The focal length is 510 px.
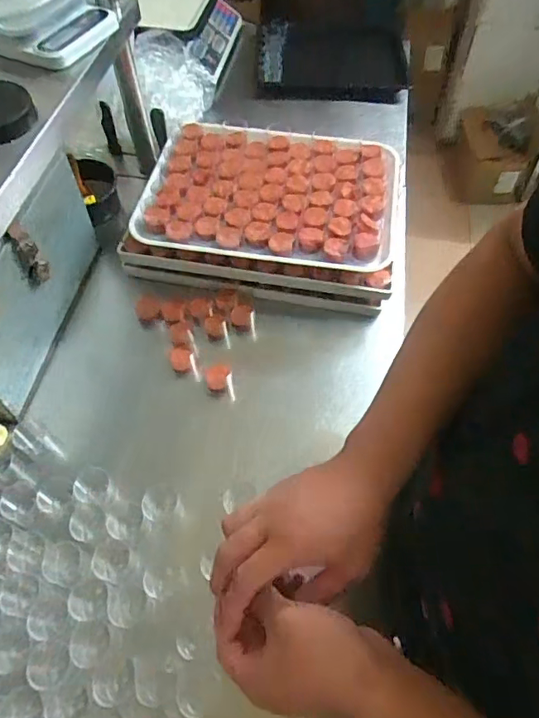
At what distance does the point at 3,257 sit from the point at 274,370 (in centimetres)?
39.9

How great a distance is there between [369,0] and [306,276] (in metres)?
1.717

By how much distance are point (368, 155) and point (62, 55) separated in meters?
0.500

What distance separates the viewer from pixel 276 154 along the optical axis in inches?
34.33

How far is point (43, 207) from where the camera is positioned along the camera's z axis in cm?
74.6

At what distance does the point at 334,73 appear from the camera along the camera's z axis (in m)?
1.378

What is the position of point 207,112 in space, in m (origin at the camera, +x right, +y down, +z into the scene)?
(-0.135, -0.539, 1.084)

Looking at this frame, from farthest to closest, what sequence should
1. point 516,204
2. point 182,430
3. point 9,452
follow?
1. point 516,204
2. point 182,430
3. point 9,452

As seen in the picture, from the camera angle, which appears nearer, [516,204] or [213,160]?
[213,160]

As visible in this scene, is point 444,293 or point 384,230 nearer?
point 444,293

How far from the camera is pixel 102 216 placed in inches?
36.82

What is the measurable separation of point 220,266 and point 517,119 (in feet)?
5.553

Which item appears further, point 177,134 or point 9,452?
point 177,134

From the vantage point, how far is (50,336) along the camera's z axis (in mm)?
830

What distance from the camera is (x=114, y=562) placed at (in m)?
0.670

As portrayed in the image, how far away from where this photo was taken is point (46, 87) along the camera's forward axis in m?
0.717

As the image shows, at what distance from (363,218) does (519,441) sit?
21.91 inches

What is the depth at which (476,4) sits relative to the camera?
6.105 ft

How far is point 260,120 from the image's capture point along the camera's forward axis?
1.164m

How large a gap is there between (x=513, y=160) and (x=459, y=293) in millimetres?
1816

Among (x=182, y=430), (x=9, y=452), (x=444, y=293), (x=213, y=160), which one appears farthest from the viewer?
(x=182, y=430)

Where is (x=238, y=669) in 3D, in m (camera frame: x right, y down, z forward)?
(-0.022, 0.231, 0.405)

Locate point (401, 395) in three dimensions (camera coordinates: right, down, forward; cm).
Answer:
(11.1, 3.0, 43.2)
